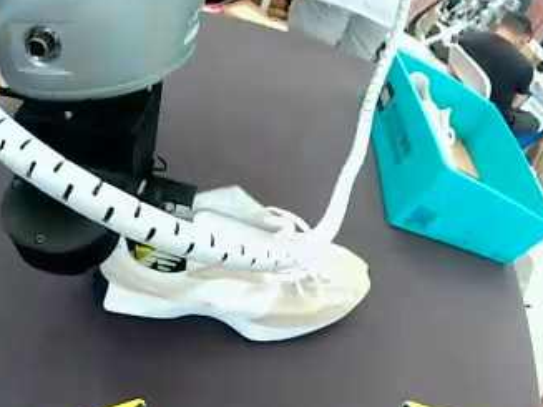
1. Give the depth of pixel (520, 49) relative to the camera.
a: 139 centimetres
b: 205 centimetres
a: 139 centimetres
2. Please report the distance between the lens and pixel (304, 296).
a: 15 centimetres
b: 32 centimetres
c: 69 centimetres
b: 32 centimetres
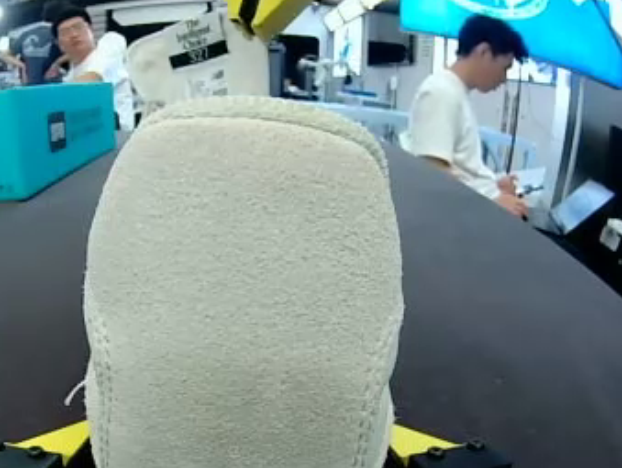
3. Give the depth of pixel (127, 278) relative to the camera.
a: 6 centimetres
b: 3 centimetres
a: 6 centimetres
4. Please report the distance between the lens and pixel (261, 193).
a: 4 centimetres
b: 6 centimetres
b: 6 centimetres
